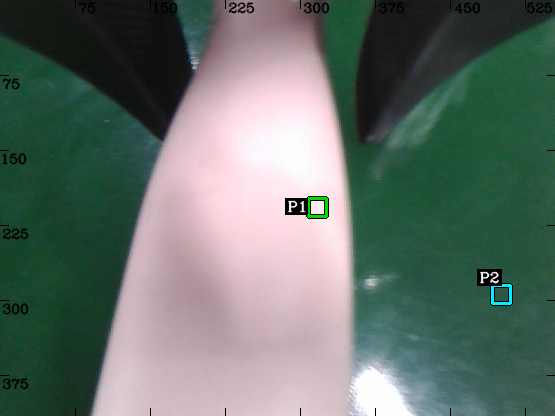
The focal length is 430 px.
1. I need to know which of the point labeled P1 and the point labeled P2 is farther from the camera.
the point labeled P2
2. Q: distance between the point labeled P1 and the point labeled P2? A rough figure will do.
85 mm
